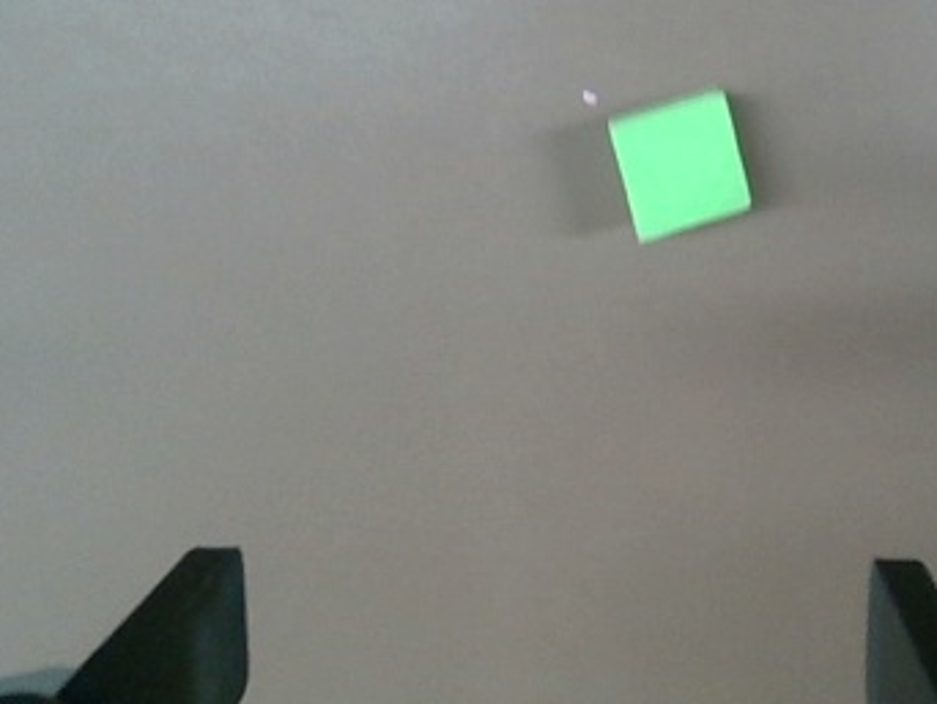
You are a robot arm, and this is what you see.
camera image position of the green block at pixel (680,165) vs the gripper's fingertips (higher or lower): higher
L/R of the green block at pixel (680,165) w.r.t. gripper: right
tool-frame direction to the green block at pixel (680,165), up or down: up
